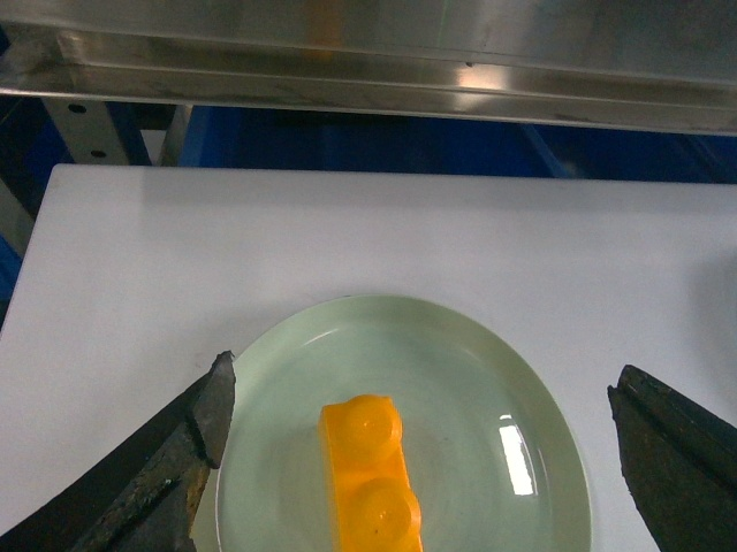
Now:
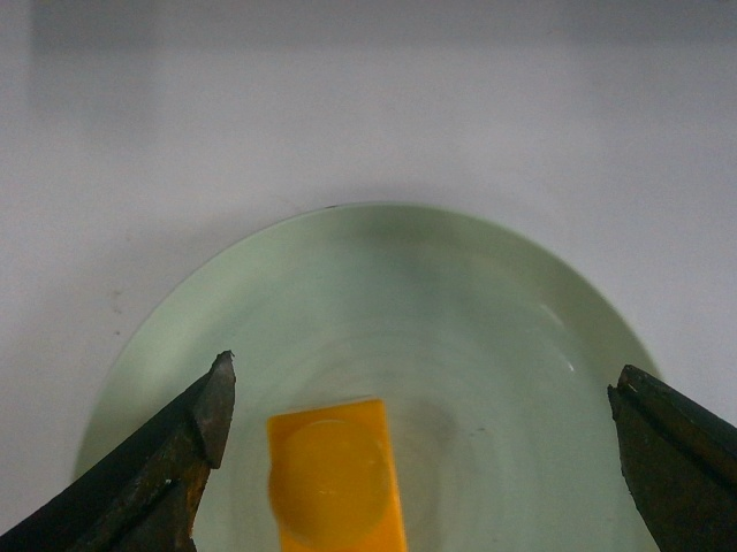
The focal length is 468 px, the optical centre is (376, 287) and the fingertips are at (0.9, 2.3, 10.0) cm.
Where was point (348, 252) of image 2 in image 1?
[357, 327]
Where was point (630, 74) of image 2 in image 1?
[517, 227]
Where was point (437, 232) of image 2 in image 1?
[414, 315]
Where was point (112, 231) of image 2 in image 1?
[195, 314]
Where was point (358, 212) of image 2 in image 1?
[364, 300]
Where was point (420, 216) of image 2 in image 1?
[404, 304]
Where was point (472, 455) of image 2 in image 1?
[442, 456]
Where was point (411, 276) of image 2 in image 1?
[398, 343]
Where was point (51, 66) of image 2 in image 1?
[155, 214]
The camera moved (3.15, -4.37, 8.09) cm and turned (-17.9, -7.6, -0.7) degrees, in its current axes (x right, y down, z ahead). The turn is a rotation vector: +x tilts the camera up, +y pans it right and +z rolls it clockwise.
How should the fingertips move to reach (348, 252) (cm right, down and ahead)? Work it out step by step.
In image 1: (357, 327)
Lens distortion: small
Without the rotation = (357, 327) rotated by (17.9, 7.6, 0.7) degrees = (420, 179)
Disparity in y = 179 - 252 = -73 px
Pixels from centre = 179 - 287 = -108 px
Depth = (focal length * move down - pixels from centre * move ahead) / disparity = (468 * (-4.37) - (-108) * 8.09) / (-73) = (-2045.16 - (-873.72)) / (-73) = -1171.44 / (-73) = 16.0 cm
Right of the camera = (x - centre x) * depth / focal length = (348 - 376) * 16.0 / 468 = -1.0 cm
Down from the camera = (y - centre y) * depth / focal length = (252 - 287) * 16.0 / 468 = -1.2 cm
Offset = (right, down, depth) - fingertips = (-1.0, -1.2, 16.0) - (0.9, 2.3, 10.0) = (-1.9, -3.5, 6.0) cm
Is that point where the fingertips would close? no
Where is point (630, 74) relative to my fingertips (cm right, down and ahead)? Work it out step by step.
In image 1: (517, 227)
Lens distortion: small, but the shift is too small to rely on once the turn is undone
Estimated depth: about 19.1 cm
Right of the camera: about 10.5 cm
Down from the camera: about -8.9 cm
Offset = (right, down, depth) - fingertips = (10.5, -8.9, 19.1) - (0.9, 2.3, 10.0) = (9.6, -11.2, 9.1) cm
Is that point where the fingertips would close? no
